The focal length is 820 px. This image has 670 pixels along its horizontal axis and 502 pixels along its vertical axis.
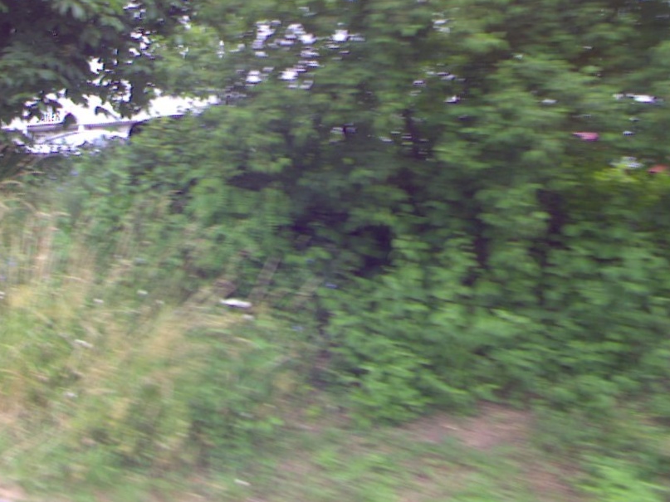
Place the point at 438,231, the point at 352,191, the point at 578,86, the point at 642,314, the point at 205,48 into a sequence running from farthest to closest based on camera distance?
the point at 205,48
the point at 438,231
the point at 352,191
the point at 642,314
the point at 578,86

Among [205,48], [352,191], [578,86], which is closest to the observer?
[578,86]

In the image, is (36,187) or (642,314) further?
(36,187)

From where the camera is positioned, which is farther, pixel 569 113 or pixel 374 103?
pixel 374 103

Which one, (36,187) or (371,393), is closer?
(371,393)

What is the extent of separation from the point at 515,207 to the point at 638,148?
0.78 metres

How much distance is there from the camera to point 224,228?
5874 millimetres

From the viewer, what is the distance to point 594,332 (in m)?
5.58

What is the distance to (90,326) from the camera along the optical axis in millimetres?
5223

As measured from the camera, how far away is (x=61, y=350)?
16.0ft

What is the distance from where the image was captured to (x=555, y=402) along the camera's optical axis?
5.45 meters

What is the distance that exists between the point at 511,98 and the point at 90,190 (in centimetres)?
372

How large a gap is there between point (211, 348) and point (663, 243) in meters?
3.75

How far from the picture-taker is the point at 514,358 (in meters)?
5.36

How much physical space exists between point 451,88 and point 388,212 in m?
1.08

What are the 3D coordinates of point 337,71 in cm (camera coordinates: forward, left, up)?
(556, 0, 116)

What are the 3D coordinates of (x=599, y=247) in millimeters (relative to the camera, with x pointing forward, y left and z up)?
(5789, -1713, 19)

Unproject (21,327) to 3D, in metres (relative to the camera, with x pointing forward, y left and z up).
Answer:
(5.10, 2.04, -0.48)

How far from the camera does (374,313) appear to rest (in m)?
6.10

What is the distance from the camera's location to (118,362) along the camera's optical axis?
457 centimetres

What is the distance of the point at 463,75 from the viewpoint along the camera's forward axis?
6420 millimetres

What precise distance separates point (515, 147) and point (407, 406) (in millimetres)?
1780

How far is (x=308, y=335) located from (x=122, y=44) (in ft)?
16.9
